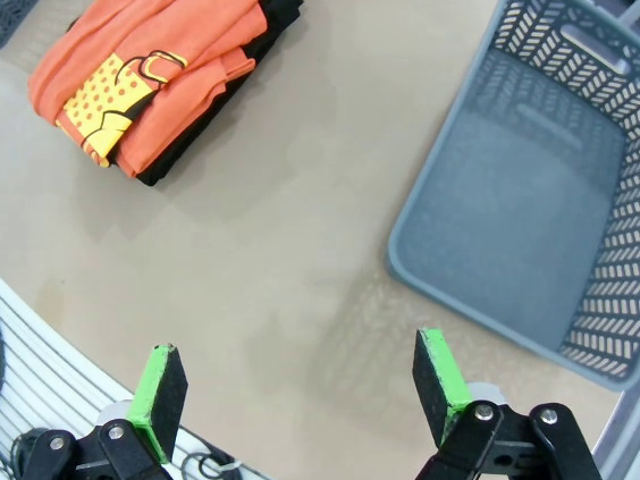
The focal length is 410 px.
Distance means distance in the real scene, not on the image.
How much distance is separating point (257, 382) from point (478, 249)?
0.24 meters

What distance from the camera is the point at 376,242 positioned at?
37.7 centimetres

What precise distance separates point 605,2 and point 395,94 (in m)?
1.90

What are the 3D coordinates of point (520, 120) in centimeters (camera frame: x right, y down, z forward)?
(21.0, -12.5, 38.6)

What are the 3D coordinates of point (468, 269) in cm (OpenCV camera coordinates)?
(13.8, 2.7, 36.8)

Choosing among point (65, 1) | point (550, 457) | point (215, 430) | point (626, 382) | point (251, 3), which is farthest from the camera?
point (65, 1)

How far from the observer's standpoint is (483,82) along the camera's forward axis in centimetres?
39.3

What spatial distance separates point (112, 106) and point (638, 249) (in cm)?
48.2

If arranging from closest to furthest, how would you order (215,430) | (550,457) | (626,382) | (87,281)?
(550,457), (626,382), (215,430), (87,281)

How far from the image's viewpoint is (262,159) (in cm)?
39.2

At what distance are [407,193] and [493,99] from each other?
0.14 meters

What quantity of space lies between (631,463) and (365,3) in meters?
1.66

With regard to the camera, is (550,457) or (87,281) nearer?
(550,457)

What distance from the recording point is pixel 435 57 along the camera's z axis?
15.80 inches

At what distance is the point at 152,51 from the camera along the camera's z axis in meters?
0.32

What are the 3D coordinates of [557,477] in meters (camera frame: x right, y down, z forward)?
(0.052, 0.052, 0.069)

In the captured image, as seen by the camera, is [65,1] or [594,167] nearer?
[594,167]

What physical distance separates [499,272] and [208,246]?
0.28 metres

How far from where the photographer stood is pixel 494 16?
273mm

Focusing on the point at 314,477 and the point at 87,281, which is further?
the point at 87,281

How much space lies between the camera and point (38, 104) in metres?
0.32

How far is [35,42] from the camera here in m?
0.43

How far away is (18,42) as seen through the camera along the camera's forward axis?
1.426 feet
